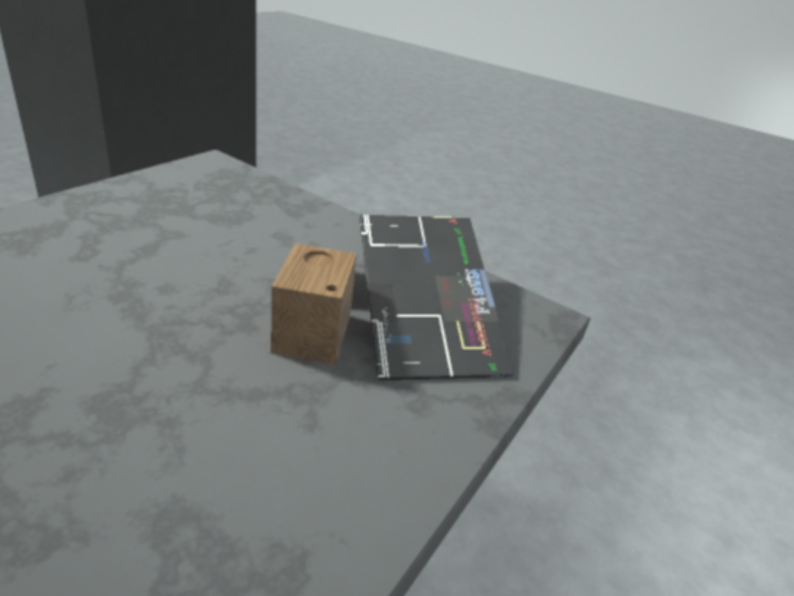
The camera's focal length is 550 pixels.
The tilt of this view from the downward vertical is 55°.
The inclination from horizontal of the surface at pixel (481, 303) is 20°.
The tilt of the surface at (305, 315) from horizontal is 90°.
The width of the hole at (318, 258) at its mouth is 25mm.
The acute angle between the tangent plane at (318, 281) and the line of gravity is 89°.
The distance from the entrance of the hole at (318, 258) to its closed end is 4mm.
